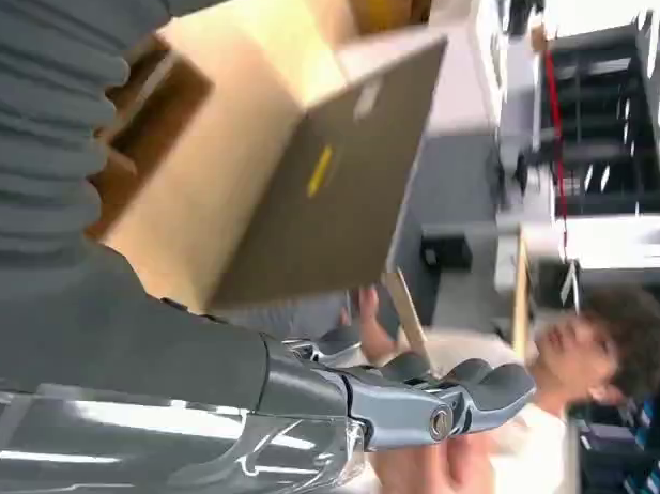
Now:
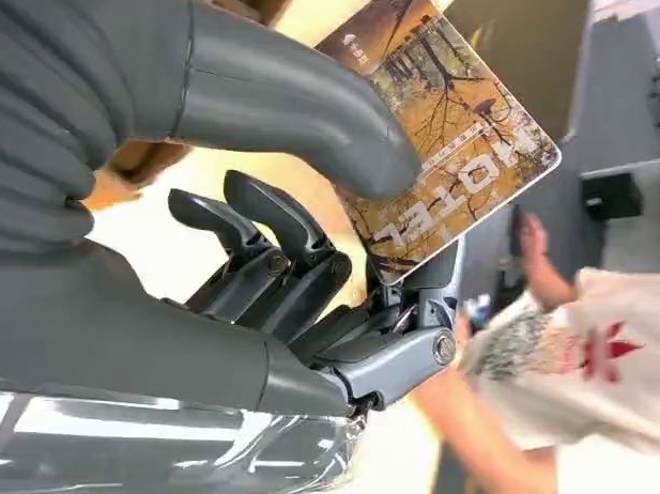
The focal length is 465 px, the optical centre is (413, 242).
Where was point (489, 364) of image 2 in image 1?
hidden
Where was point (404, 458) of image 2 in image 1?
out of view
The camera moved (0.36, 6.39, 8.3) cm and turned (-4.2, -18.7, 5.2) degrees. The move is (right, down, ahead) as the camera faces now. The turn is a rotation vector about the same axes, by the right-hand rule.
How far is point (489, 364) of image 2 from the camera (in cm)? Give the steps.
In image 1: hidden, so can't triangulate
Depth by eye ~ 90.5 cm
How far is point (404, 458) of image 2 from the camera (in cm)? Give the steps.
In image 1: out of view, so can't triangulate
Depth by eye ~ 49.8 cm
